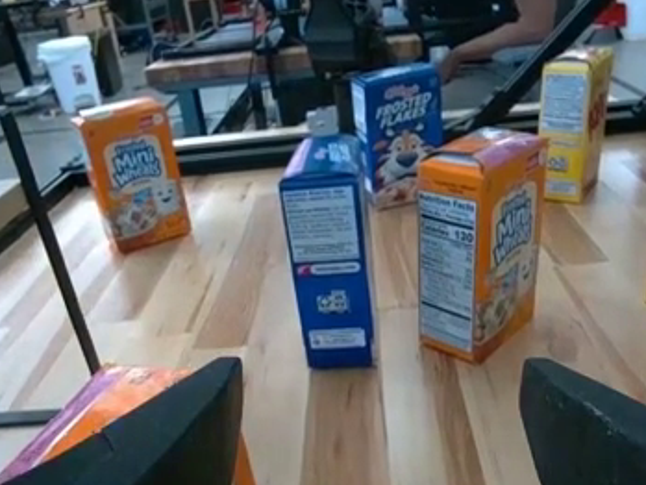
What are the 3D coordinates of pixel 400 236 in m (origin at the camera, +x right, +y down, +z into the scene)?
(0.069, -0.005, 0.529)

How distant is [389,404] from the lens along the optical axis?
33.1 cm

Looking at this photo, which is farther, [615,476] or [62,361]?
[62,361]

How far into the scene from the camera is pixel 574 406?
8.4cm

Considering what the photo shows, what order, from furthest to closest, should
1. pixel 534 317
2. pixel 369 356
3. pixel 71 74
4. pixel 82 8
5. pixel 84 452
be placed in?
pixel 71 74 > pixel 82 8 > pixel 534 317 > pixel 369 356 > pixel 84 452

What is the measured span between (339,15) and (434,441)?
47.6 centimetres

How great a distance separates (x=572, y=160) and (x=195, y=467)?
525mm

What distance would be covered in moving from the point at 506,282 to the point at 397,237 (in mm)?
184

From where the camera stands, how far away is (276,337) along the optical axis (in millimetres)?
407

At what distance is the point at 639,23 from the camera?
817 millimetres

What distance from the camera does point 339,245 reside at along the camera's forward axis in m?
0.328

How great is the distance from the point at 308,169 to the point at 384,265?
18.2cm

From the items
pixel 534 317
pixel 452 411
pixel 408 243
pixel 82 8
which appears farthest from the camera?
pixel 82 8

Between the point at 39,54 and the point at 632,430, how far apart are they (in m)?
5.939

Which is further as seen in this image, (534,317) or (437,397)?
(534,317)

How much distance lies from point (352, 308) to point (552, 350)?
126mm

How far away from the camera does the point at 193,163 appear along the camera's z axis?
2.496ft

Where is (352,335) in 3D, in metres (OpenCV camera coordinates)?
(0.018, 0.056, 0.353)

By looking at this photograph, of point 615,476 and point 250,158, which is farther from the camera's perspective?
point 250,158

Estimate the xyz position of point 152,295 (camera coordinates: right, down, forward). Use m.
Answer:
(-0.137, 0.043, 0.485)

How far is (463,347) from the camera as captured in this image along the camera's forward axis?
0.352m

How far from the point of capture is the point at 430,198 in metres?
0.326

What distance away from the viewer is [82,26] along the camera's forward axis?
17.492ft
